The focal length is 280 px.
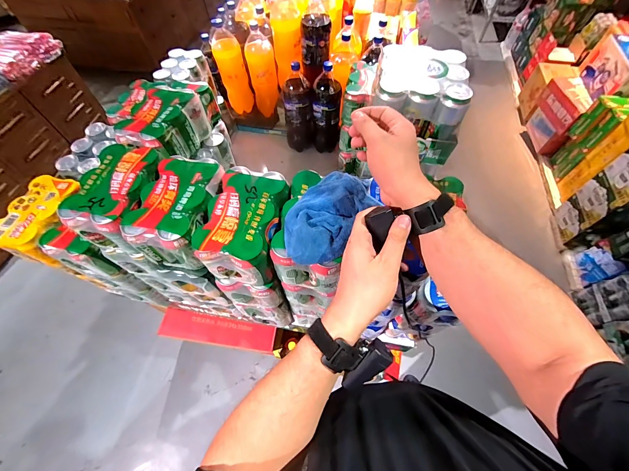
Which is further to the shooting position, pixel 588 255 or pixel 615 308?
pixel 588 255

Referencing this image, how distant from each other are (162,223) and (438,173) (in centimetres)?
241.6

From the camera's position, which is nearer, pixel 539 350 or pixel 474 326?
pixel 539 350

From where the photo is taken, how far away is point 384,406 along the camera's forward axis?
37.5cm

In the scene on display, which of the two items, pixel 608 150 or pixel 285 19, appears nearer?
pixel 285 19

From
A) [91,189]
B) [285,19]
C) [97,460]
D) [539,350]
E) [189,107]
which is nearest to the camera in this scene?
[539,350]

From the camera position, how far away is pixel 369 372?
34.5cm

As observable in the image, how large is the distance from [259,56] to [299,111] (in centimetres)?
27.8

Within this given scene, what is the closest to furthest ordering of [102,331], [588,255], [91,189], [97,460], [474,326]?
[474,326] < [91,189] < [97,460] < [102,331] < [588,255]

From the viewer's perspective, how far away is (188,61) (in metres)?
0.977

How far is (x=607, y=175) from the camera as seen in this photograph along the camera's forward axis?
5.729 ft

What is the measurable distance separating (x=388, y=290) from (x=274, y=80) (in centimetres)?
112.3

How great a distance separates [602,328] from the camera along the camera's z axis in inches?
58.90

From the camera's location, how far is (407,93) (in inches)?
23.00

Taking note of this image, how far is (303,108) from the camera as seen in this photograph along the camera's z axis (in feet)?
3.473

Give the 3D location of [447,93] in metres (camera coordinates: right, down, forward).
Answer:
(0.275, -0.294, 0.578)

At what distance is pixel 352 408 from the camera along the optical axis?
0.380m

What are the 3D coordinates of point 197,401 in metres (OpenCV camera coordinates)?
(-0.625, 0.885, 1.484)

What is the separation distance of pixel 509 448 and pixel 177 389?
1.652 metres

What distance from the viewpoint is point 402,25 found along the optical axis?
1.458 meters

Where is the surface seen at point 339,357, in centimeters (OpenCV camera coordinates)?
(2.9, 14.0, 31.8)

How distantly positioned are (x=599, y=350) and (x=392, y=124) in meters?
0.340

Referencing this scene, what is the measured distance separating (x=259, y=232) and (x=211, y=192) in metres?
0.145
